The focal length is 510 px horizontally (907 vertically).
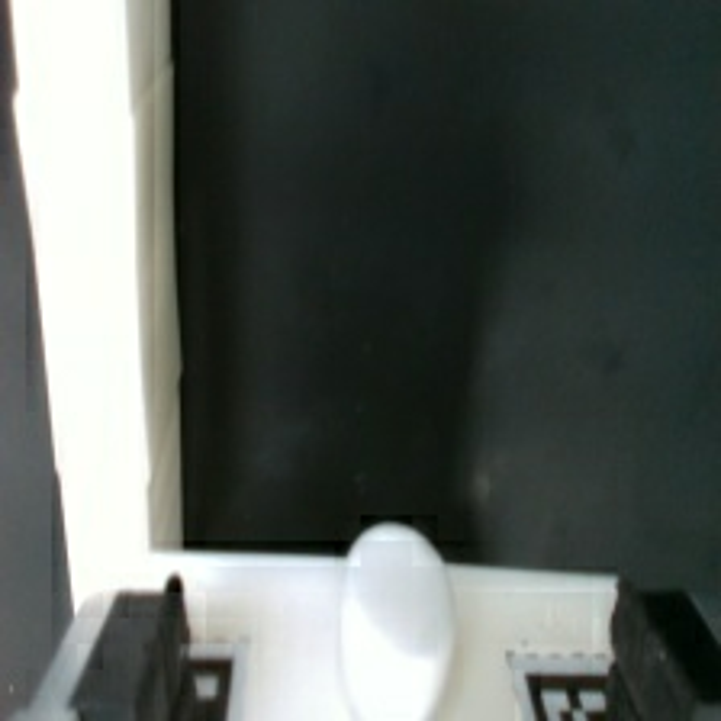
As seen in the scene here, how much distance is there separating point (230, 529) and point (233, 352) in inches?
1.50

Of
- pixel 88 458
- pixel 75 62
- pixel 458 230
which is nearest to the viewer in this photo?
pixel 75 62

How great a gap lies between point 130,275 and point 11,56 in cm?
5.0

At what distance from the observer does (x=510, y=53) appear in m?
0.130

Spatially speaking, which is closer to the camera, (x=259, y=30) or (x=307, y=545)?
(x=259, y=30)

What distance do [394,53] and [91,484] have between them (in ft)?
0.312

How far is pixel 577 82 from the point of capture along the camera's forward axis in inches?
5.26

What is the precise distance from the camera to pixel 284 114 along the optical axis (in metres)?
0.131

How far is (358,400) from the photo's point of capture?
0.157m

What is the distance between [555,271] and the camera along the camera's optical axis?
14.9 centimetres

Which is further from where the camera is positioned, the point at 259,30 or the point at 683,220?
the point at 683,220

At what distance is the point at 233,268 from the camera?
0.142 meters

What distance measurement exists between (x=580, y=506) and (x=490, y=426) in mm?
39

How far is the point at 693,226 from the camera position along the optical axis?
147 mm

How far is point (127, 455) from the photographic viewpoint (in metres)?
0.122

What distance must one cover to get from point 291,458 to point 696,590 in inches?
5.98

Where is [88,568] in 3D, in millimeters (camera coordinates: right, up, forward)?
(-70, -30, 129)

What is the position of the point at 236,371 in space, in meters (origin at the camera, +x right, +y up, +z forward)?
(-0.038, -0.003, 0.152)

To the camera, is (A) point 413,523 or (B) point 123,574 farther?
(A) point 413,523

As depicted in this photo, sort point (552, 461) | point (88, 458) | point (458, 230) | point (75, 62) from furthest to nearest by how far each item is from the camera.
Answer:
point (552, 461) > point (458, 230) > point (88, 458) > point (75, 62)

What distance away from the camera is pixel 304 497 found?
166 millimetres

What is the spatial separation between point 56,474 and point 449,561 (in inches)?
5.01

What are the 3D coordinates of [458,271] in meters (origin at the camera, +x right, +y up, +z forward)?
(0.027, 0.013, 0.147)
